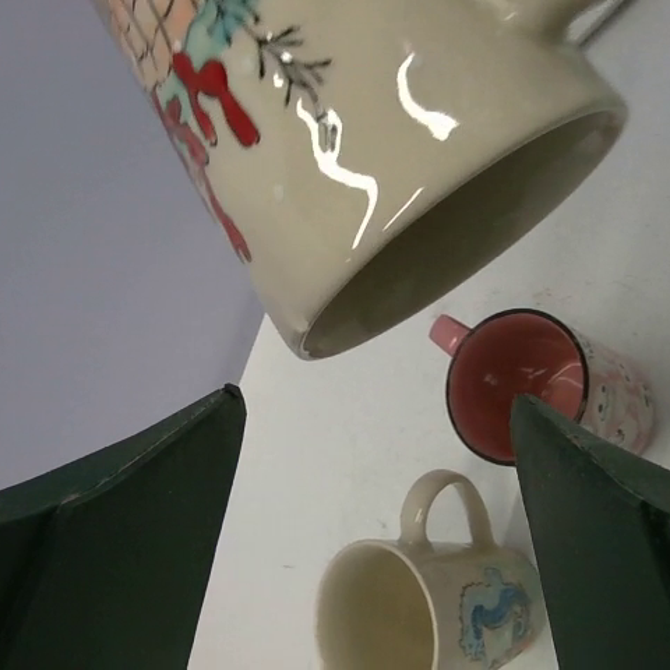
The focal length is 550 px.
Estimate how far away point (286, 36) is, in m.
0.095
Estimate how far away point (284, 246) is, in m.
0.105
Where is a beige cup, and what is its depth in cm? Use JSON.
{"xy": [371, 145], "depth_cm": 9.2}
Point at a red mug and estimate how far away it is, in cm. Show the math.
Position in the image: (521, 352)
Endpoints: (445, 392), (639, 375)
Size in pixels = sqrt((639 - 445)^2 + (392 - 375)^2) = 195 px
True size: about 12.1 cm
Depth = focal length * true size / size in pixels = 550 * 12.1 / 195 = 34.1 cm
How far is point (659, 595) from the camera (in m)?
0.066
